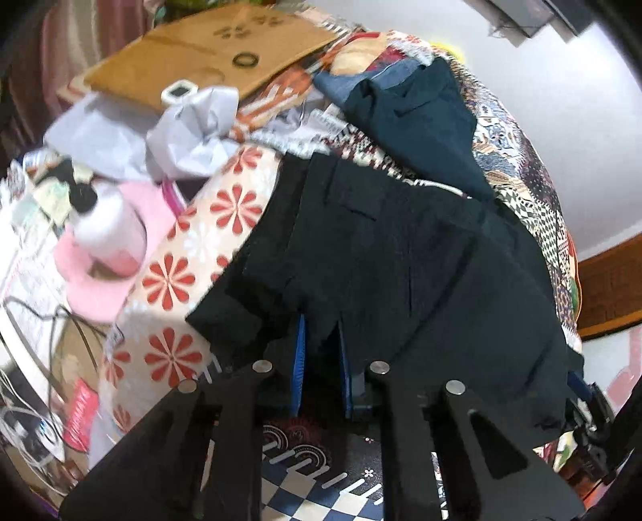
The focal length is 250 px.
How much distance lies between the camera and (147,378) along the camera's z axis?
11.7 centimetres

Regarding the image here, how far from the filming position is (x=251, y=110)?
1.051ft

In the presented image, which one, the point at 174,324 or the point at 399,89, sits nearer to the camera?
the point at 174,324

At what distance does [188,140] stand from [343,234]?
21.2 cm

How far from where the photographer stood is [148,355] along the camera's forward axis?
125 millimetres

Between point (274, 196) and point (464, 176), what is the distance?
28.3cm

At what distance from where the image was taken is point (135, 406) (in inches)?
4.02

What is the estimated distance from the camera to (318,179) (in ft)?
0.628

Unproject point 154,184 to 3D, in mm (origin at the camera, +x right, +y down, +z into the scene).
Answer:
(-219, -96, 258)

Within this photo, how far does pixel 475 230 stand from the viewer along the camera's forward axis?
179mm

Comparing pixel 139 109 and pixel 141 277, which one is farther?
pixel 139 109

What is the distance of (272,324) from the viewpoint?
0.134m

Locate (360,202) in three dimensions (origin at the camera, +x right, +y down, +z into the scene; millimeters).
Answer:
(30, -43, 186)

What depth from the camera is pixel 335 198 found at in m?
0.184

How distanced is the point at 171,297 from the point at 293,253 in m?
0.091

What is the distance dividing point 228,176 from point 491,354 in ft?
0.797

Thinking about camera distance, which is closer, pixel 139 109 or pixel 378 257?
pixel 378 257
